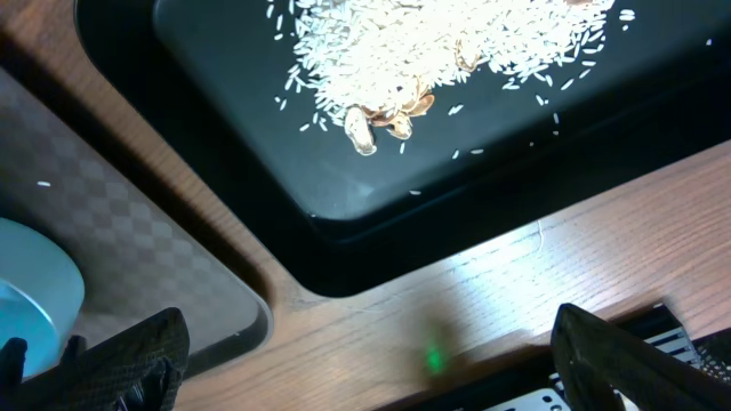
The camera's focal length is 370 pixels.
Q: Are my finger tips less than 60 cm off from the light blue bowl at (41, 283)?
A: Yes.
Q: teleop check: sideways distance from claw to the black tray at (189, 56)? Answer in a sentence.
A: It's 8.6 cm to the left.
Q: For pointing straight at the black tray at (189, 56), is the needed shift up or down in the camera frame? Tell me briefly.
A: Up.
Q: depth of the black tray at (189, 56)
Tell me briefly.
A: About 18.2 cm from the camera.
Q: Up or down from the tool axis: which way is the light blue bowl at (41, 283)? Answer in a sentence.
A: Move down.
